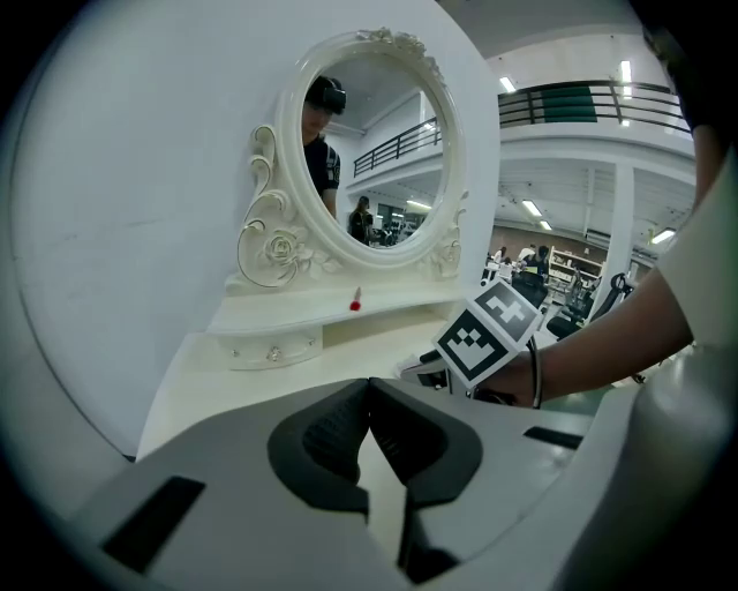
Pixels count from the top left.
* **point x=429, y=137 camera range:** 294.8 cm
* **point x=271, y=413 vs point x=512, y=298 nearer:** point x=271, y=413
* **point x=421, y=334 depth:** 43.4 cm
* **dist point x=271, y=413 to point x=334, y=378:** 23.5 cm
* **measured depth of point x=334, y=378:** 27.7 cm
